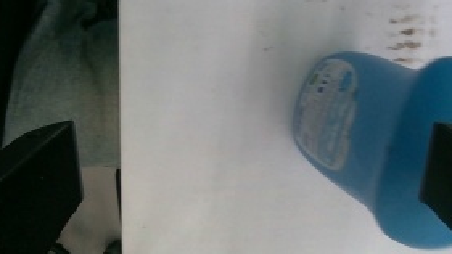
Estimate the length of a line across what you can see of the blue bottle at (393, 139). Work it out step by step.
Real size ~ 7.5 cm
Endpoints: (359, 200), (441, 58)
Size in pixels = sqrt((441 - 359)**2 + (200 - 58)**2) = 164 px
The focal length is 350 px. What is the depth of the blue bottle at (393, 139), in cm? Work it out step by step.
Depth = focal length * real size / size in pixels = 350 * 7.5 / 164 = 16.0 cm
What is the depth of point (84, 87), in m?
0.380
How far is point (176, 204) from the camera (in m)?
0.310
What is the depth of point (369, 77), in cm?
19.6
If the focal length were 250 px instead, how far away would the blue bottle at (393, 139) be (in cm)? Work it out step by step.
Depth = focal length * real size / size in pixels = 250 * 7.5 / 164 = 11.4 cm
